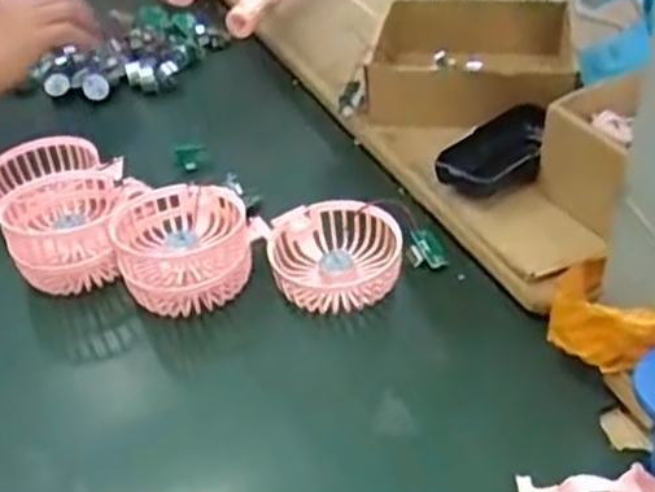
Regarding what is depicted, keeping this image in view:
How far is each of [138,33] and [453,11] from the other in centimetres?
30.7

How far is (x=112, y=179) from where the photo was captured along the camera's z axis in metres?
0.618

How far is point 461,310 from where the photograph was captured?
1.764ft

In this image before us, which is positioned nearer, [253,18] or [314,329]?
[314,329]

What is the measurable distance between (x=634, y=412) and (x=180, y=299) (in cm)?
28.7

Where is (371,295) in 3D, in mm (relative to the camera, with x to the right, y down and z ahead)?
(29, 32, 541)

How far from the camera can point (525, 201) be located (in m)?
0.573

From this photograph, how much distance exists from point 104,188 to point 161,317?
0.123m

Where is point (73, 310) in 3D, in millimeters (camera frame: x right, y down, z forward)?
(-176, 45, 573)

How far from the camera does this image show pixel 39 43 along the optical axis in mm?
699

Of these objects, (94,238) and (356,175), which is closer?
(94,238)

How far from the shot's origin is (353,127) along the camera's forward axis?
0.686 metres

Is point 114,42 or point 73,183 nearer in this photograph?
point 73,183

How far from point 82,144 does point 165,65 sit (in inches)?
6.07

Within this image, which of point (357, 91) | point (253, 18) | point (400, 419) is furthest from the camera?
point (253, 18)

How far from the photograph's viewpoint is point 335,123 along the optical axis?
28.63 inches

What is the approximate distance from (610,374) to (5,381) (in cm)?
37.1

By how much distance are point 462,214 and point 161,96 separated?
0.352 meters

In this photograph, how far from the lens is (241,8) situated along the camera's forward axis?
2.452 ft

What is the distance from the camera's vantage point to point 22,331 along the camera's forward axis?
0.559 metres

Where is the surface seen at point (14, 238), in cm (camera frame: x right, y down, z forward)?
(-21.2, -0.5, 56.0)

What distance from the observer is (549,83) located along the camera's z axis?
615 mm

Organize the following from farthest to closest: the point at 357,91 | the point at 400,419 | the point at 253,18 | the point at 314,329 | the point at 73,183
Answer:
the point at 253,18, the point at 357,91, the point at 73,183, the point at 314,329, the point at 400,419
